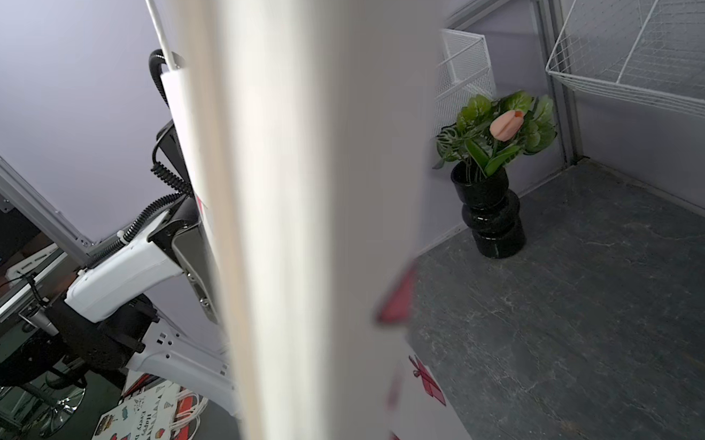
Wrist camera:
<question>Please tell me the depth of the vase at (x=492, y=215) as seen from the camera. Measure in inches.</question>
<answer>About 27.1 inches.</answer>
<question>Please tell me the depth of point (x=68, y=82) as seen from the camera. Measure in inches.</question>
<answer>About 22.9 inches.</answer>
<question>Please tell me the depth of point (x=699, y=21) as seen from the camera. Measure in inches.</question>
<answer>About 19.6 inches.</answer>
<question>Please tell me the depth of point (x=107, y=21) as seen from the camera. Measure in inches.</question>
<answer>About 22.0 inches.</answer>
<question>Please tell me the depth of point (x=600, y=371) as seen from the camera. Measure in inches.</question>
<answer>About 20.7 inches.</answer>
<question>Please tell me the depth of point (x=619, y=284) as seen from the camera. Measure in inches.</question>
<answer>About 23.8 inches.</answer>
